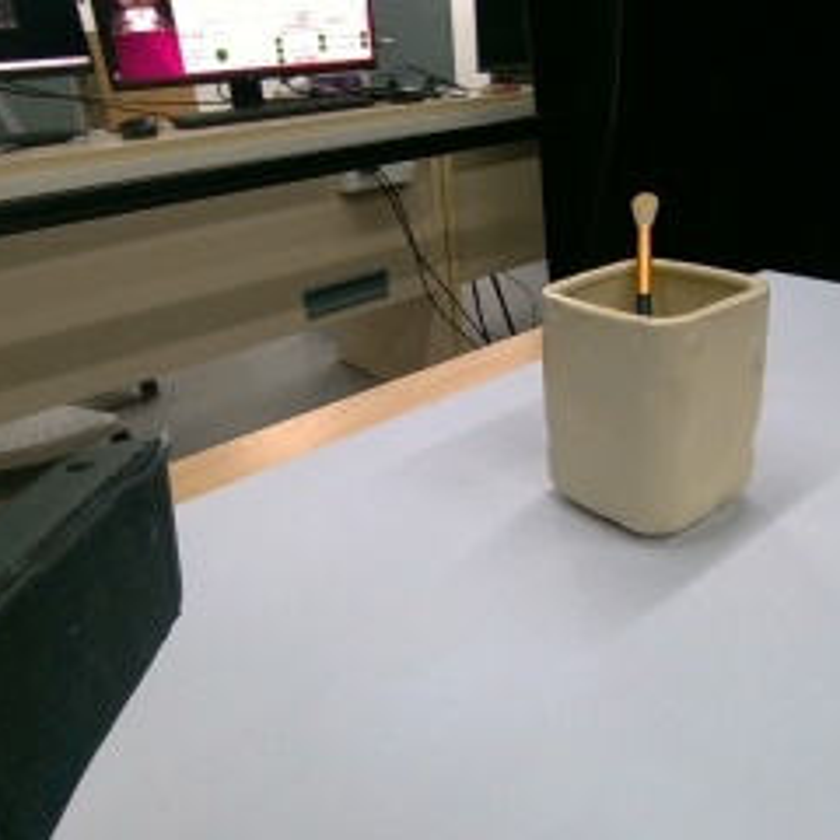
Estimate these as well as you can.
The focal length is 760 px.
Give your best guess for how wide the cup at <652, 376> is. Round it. Looks like 10 centimetres.
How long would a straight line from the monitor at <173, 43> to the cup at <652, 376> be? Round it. Roughly 164 centimetres.
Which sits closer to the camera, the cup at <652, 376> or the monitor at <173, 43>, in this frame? The cup is the nearer one.
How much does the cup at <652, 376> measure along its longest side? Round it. close to 14 centimetres
